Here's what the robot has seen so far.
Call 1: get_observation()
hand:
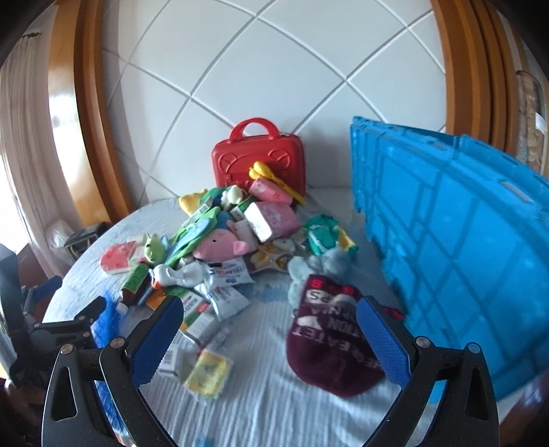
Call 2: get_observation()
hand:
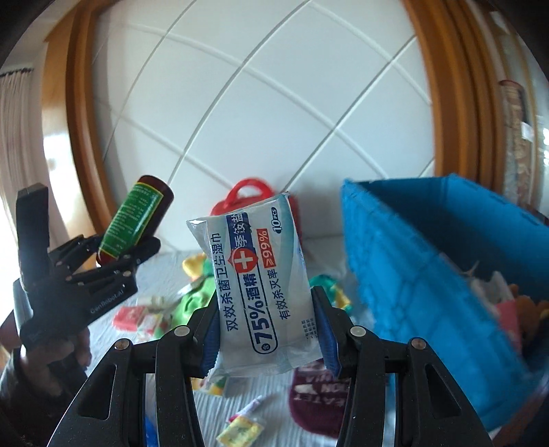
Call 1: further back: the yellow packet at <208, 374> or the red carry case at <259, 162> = the red carry case
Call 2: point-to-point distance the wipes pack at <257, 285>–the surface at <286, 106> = 74.3 centimetres
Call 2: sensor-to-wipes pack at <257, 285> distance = 10.2 centimetres
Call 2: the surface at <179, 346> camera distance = 6.5 centimetres
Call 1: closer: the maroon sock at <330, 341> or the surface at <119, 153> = the maroon sock at <330, 341>
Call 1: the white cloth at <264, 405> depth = 22.9 centimetres
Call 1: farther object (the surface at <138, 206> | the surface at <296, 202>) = the surface at <138, 206>
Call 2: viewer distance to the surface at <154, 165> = 77.8 centimetres
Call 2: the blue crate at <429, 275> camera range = 17.6 centimetres
